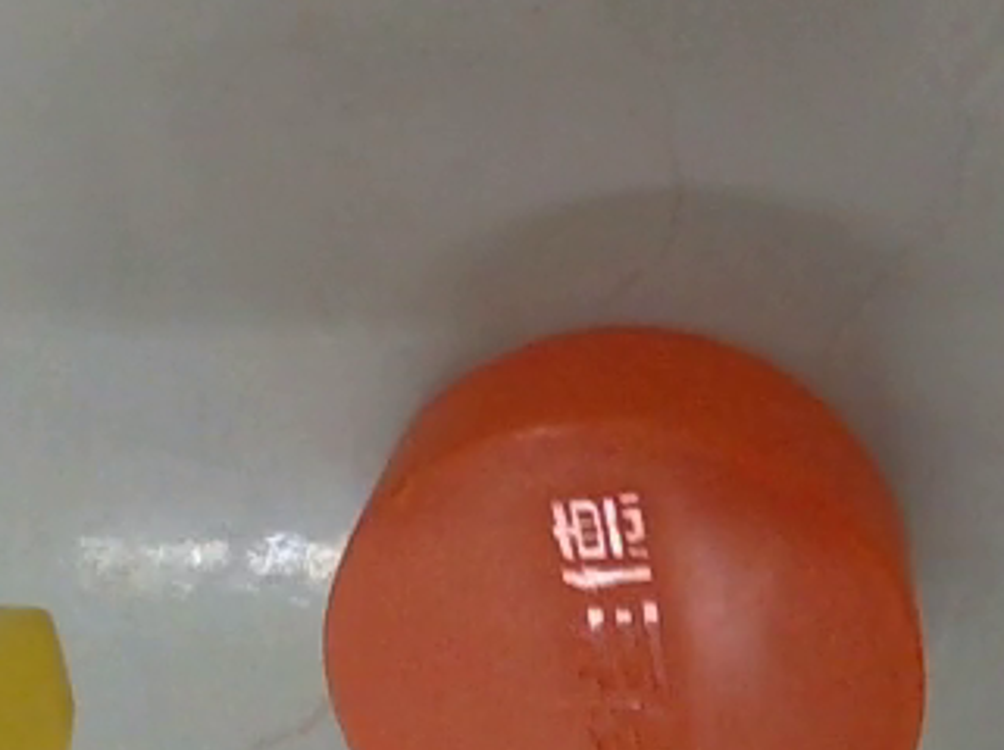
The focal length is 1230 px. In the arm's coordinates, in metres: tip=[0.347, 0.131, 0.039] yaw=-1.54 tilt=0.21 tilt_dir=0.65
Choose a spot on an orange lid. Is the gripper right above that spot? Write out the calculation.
Orange lid: at (623, 632)
Where the gripper would land: (593, 620)
Offset right in the image ≈ 0.002 m
Offset up in the image ≈ -0.001 m
Image right, in the arm's axes = (cos(yaw), sin(yaw)) = (cos(-1.54), sin(-1.54)) = (0.031, -1.000)
Image up, in the arm's axes = (-sin(yaw), cos(yaw)) = (1.000, 0.031)
Move = offset right × image right + offset up × image up = 0.002 × (0.031, -1.000) + (-0.001) × (1.000, 0.031) = (-0.001, -0.002) m
New position = tip + move = (0.347, 0.131) + (-0.001, -0.002) = (0.346, 0.129) m
Length of the move = √((-0.001)² + (-0.002)²) = 0.002 m
Lined up (within 0.02 m)? 0.002 < 0.02, so yes
